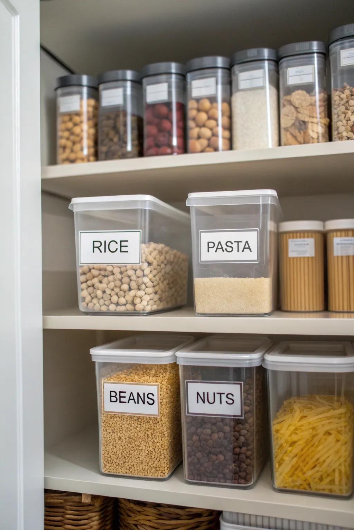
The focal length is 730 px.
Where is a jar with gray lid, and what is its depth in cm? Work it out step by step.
Position in the image: (303, 94)
Edge pixels: (303, 43), (303, 142)
Size in pixels = 142 − 43 = 99 px
Physical size ≈ 16.4 cm
Depth = focal length × physical size / size in pixels = 730 × 16.4 / 99 = 120.9 cm
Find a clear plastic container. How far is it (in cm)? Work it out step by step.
Position in the image: (224, 410)
Edge pixels: (223, 336), (224, 485)
Size in pixels = √((224 − 223)² + (485 − 336)²) = 149 px
Physical size ≈ 24.2 cm
Depth = focal length × physical size / size in pixels = 730 × 24.2 / 149 = 118.6 cm
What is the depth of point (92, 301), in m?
1.240
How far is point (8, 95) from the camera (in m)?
1.144
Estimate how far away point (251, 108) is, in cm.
121.4
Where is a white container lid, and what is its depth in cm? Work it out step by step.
Position in the image: (127, 204)
Edge pixels: (71, 200), (189, 215)
Size in pixels = √((189 − 71)² + (215 − 200)²) = 119 px
Physical size ≈ 20.1 cm
Depth = focal length × physical size / size in pixels = 730 × 20.1 / 119 = 123.3 cm
